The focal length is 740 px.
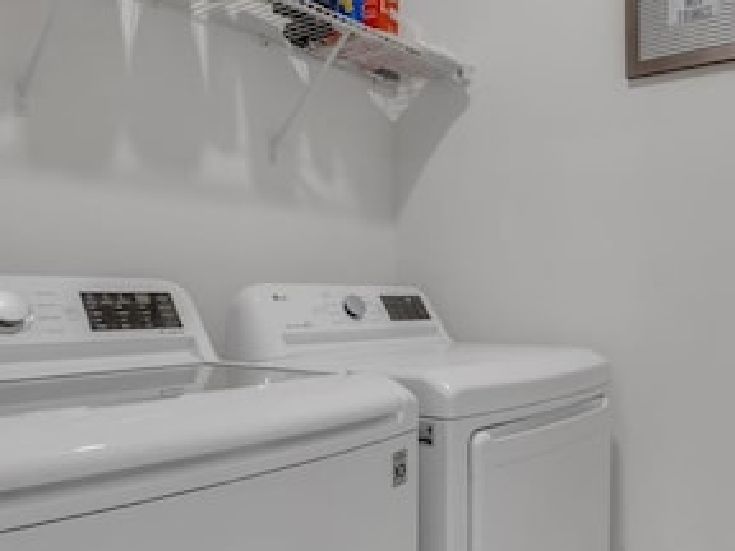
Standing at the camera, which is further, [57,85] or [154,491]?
[57,85]

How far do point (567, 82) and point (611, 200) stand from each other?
36 centimetres

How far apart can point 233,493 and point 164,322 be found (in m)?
0.72

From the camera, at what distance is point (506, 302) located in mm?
2146

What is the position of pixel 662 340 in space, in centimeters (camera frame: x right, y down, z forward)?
(76, 17, 181)

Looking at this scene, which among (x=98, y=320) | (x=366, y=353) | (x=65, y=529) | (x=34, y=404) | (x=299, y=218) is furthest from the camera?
(x=299, y=218)

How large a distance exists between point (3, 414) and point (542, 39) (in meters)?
1.66

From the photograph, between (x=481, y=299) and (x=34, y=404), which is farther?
(x=481, y=299)

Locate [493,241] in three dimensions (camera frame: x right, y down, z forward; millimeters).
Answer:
(384, -102, 2183)

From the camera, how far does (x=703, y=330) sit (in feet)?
5.71

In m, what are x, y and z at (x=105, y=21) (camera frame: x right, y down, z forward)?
(-0.56, -0.56, 1.81)

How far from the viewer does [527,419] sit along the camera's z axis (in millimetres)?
1427

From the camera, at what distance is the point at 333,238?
2270 mm

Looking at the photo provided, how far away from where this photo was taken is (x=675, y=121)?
1.81m

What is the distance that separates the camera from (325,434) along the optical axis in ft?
3.55

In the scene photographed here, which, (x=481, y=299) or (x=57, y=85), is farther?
(x=481, y=299)

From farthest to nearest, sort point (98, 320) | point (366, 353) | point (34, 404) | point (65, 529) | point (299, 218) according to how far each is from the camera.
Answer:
point (299, 218) → point (366, 353) → point (98, 320) → point (34, 404) → point (65, 529)

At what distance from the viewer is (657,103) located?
1.84 m

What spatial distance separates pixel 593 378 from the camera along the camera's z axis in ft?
5.35

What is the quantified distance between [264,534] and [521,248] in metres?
1.33

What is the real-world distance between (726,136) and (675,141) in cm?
13

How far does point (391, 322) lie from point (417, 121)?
73 centimetres

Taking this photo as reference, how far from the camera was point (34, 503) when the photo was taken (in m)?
0.82
